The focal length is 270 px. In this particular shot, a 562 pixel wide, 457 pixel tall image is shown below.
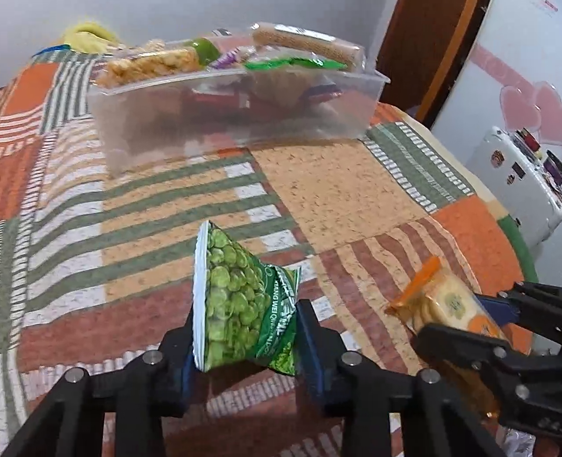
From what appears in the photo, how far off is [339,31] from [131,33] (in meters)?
1.47

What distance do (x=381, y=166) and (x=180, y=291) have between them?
210 mm

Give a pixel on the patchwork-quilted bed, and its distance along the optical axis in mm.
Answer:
(174, 200), 181 mm

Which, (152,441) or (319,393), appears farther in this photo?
(319,393)

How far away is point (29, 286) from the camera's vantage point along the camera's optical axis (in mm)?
128

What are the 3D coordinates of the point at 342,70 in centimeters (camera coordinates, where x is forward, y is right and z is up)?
(20.6, 5.7, 14.0)

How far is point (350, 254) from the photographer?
169mm

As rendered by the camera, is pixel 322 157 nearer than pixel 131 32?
Yes

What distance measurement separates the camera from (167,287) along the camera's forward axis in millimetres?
138

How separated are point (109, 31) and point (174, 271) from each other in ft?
5.16

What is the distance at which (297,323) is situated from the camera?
115 mm

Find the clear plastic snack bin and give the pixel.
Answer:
(235, 121)

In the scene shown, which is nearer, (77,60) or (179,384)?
(179,384)

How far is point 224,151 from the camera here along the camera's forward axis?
0.22 metres

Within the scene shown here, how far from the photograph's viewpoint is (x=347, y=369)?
74mm

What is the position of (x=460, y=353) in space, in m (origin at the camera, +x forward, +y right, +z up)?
(0.100, 0.090, -0.059)

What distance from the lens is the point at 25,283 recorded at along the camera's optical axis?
12.9cm

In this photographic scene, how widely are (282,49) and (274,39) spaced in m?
0.05

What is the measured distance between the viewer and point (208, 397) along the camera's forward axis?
100 millimetres
